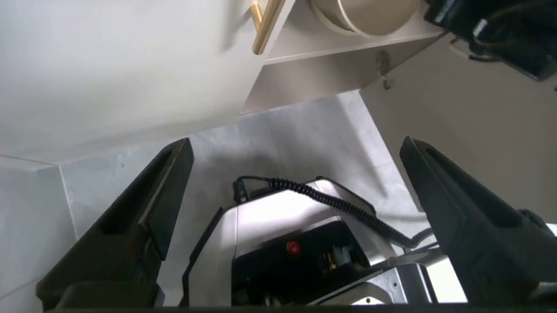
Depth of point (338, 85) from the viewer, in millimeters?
760 millimeters
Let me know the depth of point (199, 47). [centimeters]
29.9 centimeters
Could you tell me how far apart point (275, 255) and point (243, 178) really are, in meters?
0.176 meters
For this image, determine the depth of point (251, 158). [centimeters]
81.7 centimeters
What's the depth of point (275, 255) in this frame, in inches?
23.5 inches
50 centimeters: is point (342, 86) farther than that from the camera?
yes
